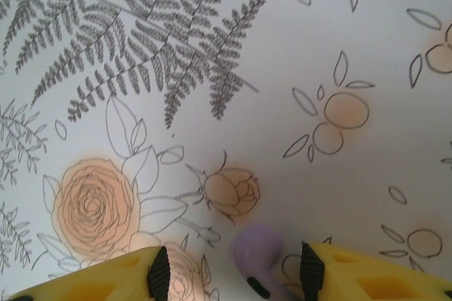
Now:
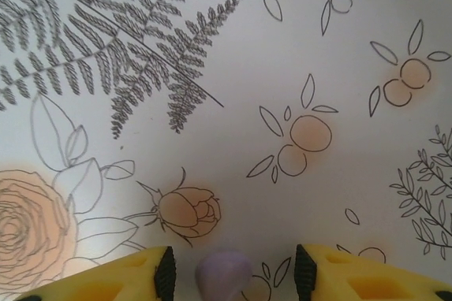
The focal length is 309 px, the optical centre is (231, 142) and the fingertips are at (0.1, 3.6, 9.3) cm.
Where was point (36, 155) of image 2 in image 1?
[110, 146]
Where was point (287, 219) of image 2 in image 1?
[325, 198]
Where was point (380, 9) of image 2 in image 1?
out of view
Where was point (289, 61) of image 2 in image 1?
[319, 42]
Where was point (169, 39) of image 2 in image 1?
[209, 37]
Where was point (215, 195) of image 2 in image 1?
[254, 175]
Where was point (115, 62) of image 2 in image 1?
[166, 63]
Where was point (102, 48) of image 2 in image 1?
[156, 53]
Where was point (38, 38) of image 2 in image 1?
[110, 52]
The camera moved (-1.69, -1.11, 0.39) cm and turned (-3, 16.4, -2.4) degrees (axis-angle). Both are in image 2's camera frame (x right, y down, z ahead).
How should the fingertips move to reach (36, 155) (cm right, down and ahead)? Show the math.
In image 1: (110, 146)
Lens distortion: small
With the camera's turn undone = (110, 146) rotated by (3, -16.4, 2.4) degrees = (-8, 121)
Disparity in x = -8 - 36 = -44 px
Pixels from centre = -8 - 231 = -239 px
Depth = (focal length · move right - pixels from centre · move ahead) / disparity = (309 · (-1.69) - (-239) · 0.39) / (-44) = (-522.21 - (-93.21)) / (-44) = -429 / (-44) = 9.8 cm
Right of the camera = (x - centre x) · depth / focal length = (36 - 231) · 9.8 / 309 = -6.2 cm
Down from the camera = (y - centre y) · depth / focal length = (155 - 142) · 9.8 / 309 = 0.4 cm
From the fingertips = (right, down, depth) - fingertips = (-6.2, 0.4, 9.8) - (0.1, 3.6, 9.3) = (-6.3, -3.2, 0.5) cm
Between the fingers? no
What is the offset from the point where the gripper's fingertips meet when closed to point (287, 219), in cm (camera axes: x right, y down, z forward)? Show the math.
In image 1: (325, 198)
Lens distortion: small
With the camera's turn undone = (325, 198) rotated by (3, -16.4, 2.4) degrees = (231, 181)
Disparity in x = 231 - 287 = -56 px
Pixels from centre = 231 - 231 = 0 px
Depth = (focal length · move right - pixels from centre · move ahead) / disparity = (309 · (-1.69) - 0 · 0.39) / (-56) = (-522.21 - 0) / (-56) = -522.21 / (-56) = 9.3 cm
Right of the camera = (x - centre x) · depth / focal length = (287 - 231) · 9.3 / 309 = 1.7 cm
Down from the camera = (y - centre y) · depth / focal length = (219 - 142) · 9.3 / 309 = 2.3 cm
From the fingertips = (right, down, depth) - fingertips = (1.7, 2.3, 9.3) - (0.1, 3.6, 9.3) = (1.6, -1.3, 0.0) cm
Between the fingers? maybe
